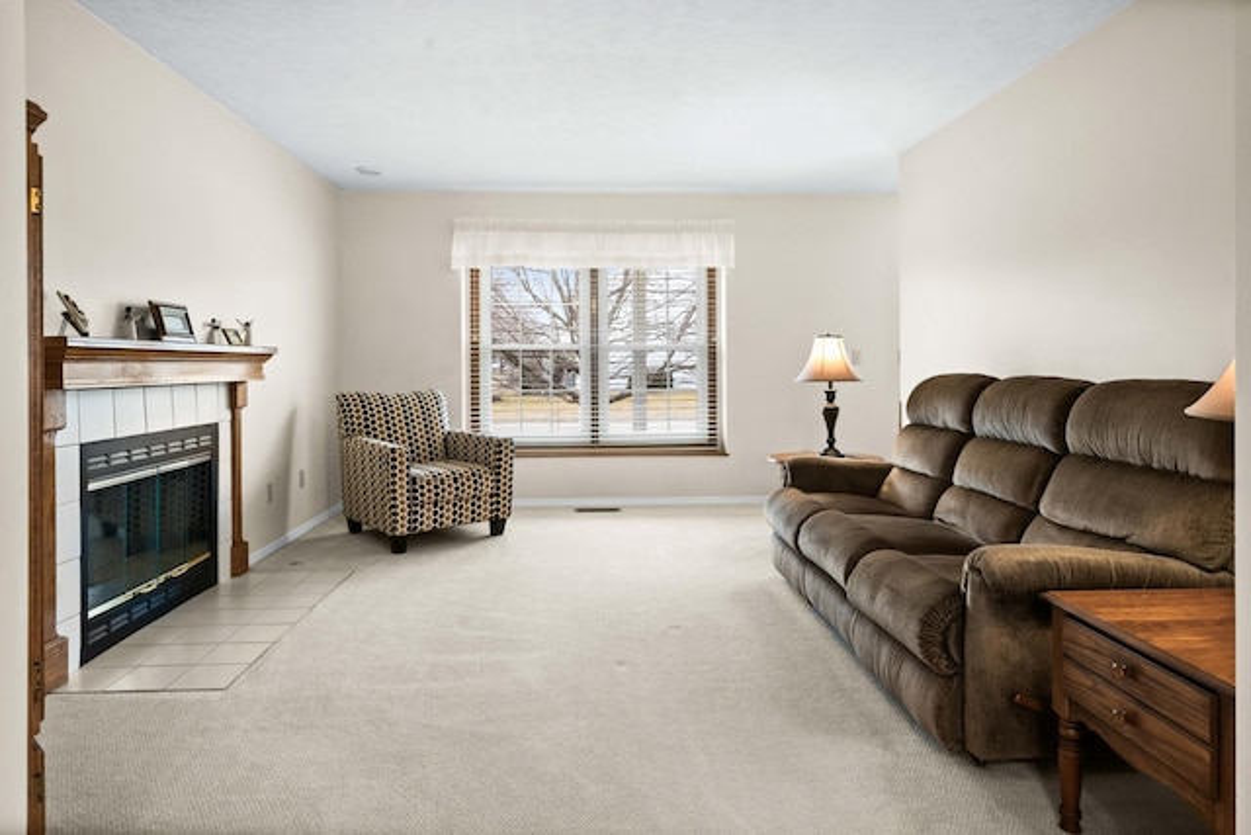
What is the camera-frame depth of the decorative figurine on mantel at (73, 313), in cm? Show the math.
Edge pixels: (55, 291), (89, 335)
Real size across the view ≈ 19.9 cm
Apparent size = √((89 − 55)² + (335 − 291)²) = 56 px
Focal length ≈ 870 px
Distance = focal length × real size / apparent size = 870 × 19.9 / 56 = 309.2 cm
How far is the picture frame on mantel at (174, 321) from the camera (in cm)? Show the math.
Edge pixels: (148, 301), (194, 340)
Real size across the view ≈ 26.4 cm
Apparent size = √((194 − 148)² + (340 − 301)²) = 60 px
Distance = focal length × real size / apparent size = 870 × 26.4 / 60 = 382.8 cm
